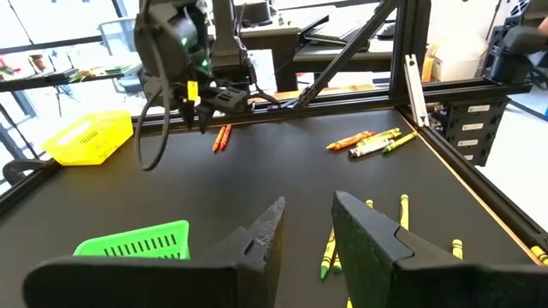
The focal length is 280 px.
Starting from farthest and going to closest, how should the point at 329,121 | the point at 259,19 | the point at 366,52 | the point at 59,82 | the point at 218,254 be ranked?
1. the point at 59,82
2. the point at 259,19
3. the point at 366,52
4. the point at 329,121
5. the point at 218,254

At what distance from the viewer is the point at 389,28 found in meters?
0.905

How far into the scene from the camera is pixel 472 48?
9.373 feet

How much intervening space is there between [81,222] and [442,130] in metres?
0.739

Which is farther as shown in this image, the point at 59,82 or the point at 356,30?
the point at 59,82

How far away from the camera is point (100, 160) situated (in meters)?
0.544

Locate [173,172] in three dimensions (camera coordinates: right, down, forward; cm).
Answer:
(-18.3, 2.8, 49.2)

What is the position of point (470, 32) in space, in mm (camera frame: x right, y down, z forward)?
(2033, -1299, 2873)

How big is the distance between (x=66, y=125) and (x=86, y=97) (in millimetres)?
3117

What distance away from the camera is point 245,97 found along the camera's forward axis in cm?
43.5

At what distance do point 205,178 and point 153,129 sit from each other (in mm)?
267

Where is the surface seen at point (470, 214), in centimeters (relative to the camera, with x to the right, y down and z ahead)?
(23.5, 7.0, 33.3)

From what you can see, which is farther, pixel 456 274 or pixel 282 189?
pixel 282 189

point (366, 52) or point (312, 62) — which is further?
point (312, 62)

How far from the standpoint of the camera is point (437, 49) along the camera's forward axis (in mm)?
2968

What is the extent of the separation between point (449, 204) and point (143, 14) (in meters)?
0.431

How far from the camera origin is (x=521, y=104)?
7.830ft

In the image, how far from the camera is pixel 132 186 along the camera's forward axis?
46.9 centimetres

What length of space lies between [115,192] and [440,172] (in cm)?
51.5

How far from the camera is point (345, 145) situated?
49.2 cm

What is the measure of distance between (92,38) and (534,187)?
12.857 ft

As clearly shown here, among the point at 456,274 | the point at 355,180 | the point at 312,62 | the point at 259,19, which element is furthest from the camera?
the point at 259,19

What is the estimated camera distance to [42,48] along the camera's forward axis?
2856mm
